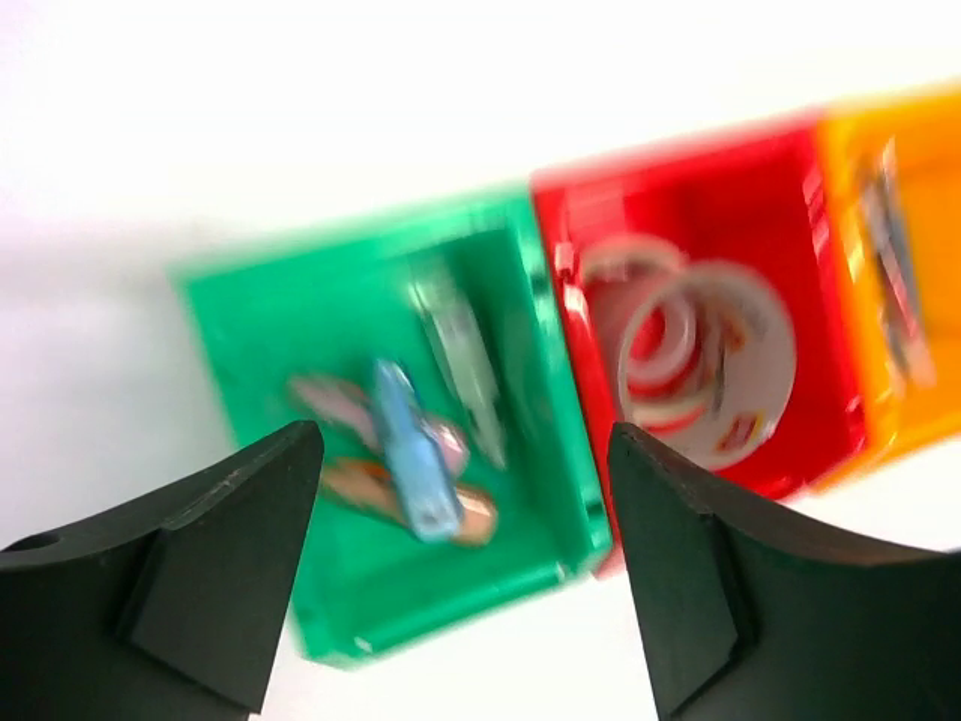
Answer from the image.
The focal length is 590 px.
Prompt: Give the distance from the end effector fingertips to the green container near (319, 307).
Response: 5.6 inches

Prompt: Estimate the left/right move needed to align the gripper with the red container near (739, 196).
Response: 4.8 inches right

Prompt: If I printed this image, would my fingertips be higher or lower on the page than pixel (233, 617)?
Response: higher

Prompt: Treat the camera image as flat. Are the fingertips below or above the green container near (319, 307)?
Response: below

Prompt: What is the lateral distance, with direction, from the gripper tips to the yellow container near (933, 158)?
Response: 9.4 inches right

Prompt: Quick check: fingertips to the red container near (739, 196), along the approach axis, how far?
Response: 5.8 inches

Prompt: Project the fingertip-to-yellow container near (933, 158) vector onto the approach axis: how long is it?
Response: 7.6 inches

